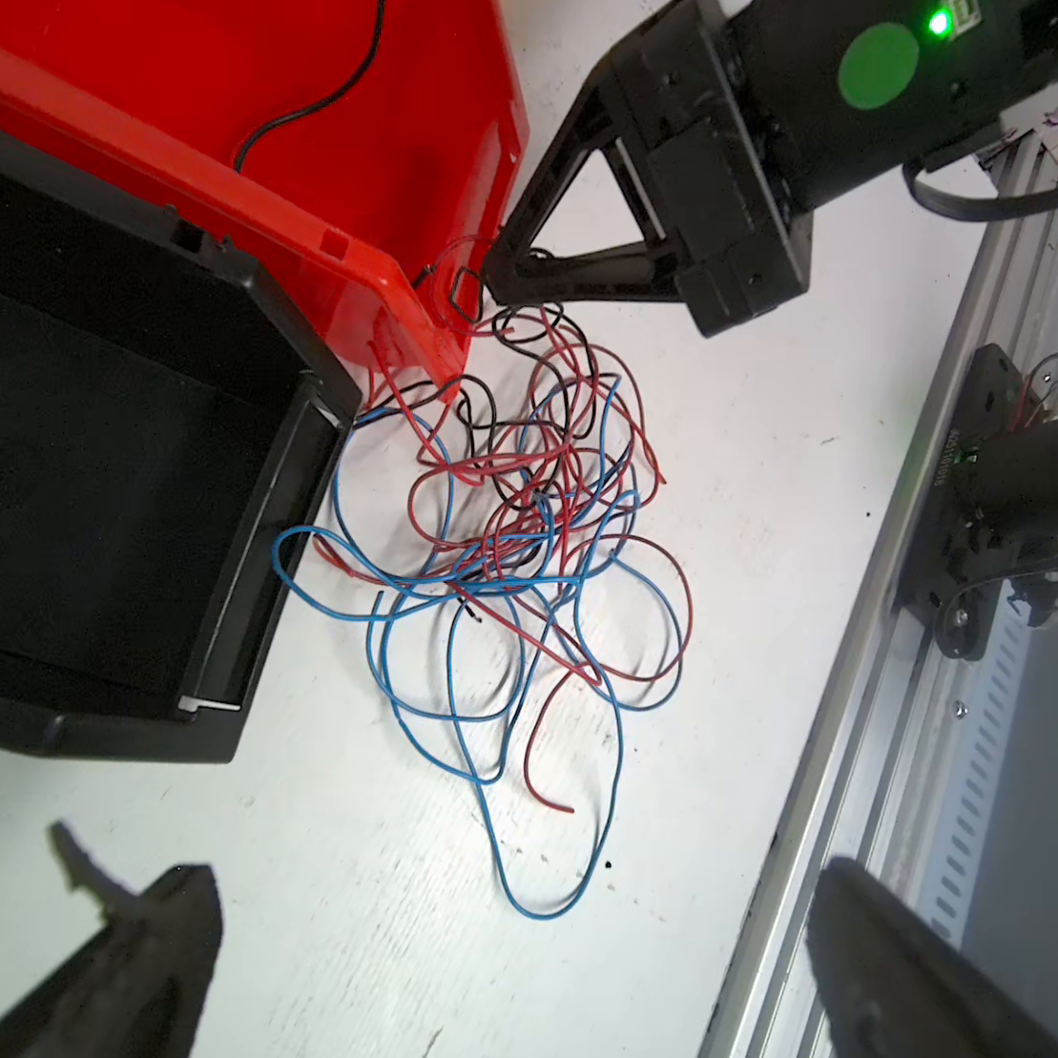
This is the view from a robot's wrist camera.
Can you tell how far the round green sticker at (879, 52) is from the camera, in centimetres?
about 14.8 centimetres
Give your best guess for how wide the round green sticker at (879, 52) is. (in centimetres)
about 1.6 centimetres
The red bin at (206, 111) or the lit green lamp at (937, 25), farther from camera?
the red bin
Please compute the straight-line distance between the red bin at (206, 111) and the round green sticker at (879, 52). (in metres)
about 0.226 metres
